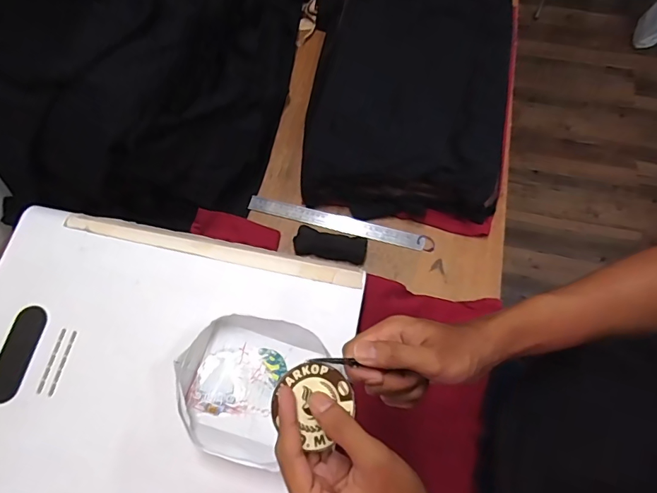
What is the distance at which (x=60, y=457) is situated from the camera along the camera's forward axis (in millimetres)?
522

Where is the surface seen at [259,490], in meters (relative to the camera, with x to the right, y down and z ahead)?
(-0.081, 0.286, 0.515)

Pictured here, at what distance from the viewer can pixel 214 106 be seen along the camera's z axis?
2.322ft

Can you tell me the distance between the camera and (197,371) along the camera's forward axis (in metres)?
0.543

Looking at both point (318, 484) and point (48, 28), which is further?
point (48, 28)

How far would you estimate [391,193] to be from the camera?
0.761 m

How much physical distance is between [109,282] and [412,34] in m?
0.737

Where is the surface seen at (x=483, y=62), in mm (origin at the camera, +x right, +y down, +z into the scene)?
(310, -368, 877)

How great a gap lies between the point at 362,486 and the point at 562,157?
178.9 cm

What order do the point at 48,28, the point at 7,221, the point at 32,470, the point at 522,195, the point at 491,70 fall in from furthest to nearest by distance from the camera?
1. the point at 522,195
2. the point at 491,70
3. the point at 7,221
4. the point at 48,28
5. the point at 32,470

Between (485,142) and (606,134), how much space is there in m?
1.311

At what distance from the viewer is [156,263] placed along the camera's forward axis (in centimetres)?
60.5

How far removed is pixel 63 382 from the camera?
0.556m

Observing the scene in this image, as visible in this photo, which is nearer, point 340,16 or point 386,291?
point 386,291

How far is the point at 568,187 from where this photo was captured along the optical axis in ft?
5.583

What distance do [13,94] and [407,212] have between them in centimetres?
61.4

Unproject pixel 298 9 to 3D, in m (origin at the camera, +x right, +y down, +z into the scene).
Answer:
(-0.065, -0.511, 0.947)

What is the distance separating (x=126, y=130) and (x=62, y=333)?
0.939 ft

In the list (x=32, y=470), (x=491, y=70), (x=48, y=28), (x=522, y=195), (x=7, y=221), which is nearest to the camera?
(x=32, y=470)

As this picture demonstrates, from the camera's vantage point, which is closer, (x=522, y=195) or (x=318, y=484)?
(x=318, y=484)

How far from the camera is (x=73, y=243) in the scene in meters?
0.612

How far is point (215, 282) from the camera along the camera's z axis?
23.37 inches

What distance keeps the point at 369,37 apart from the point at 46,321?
772mm
